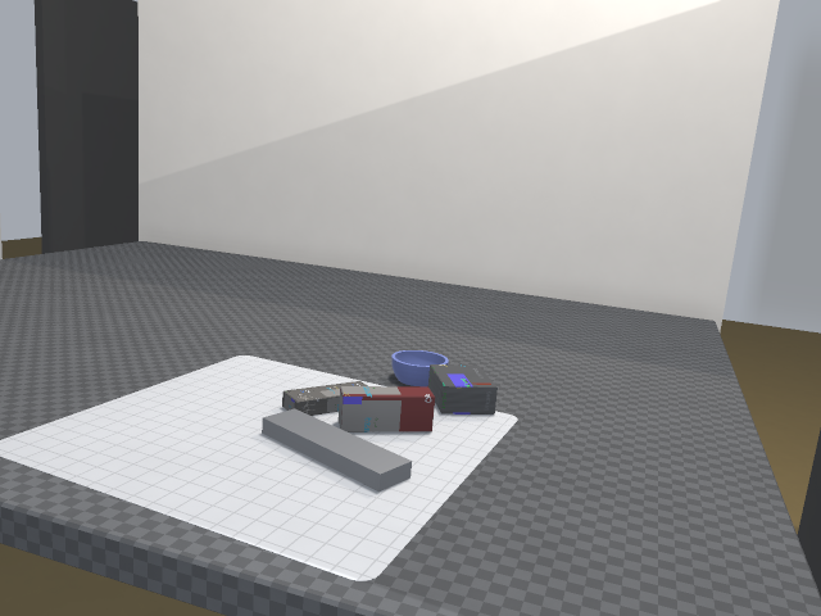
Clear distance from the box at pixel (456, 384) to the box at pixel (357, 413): 2.6 cm
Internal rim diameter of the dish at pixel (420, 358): 5.4 cm
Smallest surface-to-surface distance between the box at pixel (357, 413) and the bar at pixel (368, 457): 1.8 cm
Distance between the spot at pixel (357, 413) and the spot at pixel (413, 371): 13.6 cm
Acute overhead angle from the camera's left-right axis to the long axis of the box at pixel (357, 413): 11 deg
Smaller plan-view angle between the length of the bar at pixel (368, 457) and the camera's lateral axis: 41 deg
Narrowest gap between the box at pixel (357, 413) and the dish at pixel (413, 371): 8.9 cm
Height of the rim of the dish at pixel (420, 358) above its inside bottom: 2.0 cm
